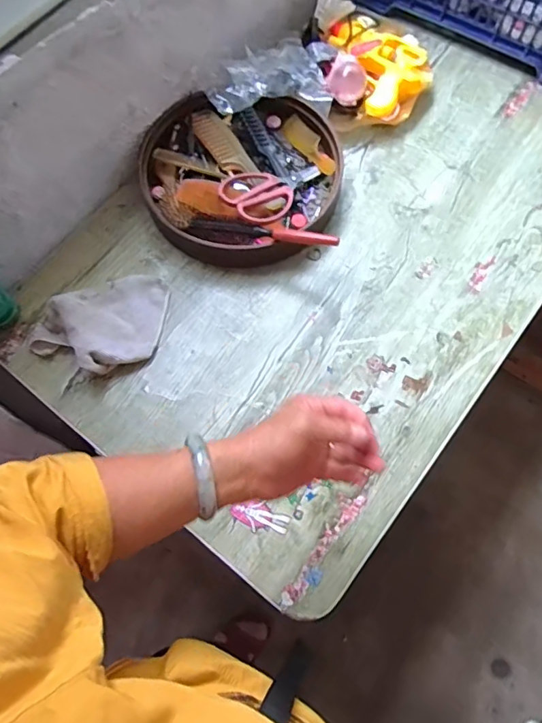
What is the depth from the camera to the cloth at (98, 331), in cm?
68.8
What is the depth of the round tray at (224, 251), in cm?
76.6
